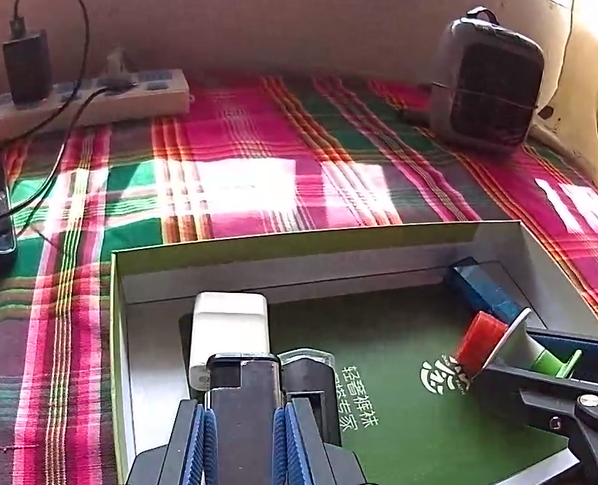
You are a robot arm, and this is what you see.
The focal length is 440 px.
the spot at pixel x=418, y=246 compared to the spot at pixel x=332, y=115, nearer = The spot at pixel x=418, y=246
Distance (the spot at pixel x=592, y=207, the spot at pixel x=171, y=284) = 44 centimeters
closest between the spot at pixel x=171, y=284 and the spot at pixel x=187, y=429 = The spot at pixel x=187, y=429
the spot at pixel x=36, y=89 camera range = 35 centimeters
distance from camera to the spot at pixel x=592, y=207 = 40 centimeters
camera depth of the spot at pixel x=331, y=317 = 22 centimeters
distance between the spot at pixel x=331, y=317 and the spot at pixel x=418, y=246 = 7 centimeters
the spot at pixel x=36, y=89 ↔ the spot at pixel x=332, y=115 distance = 29 centimeters
